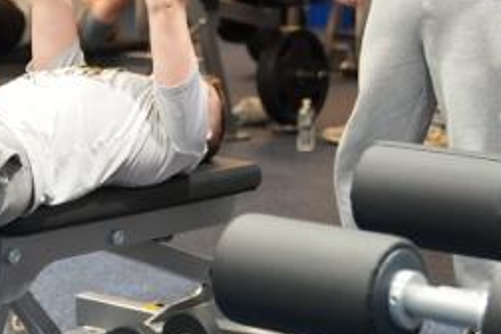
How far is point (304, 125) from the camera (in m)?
5.57
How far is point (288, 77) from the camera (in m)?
5.91
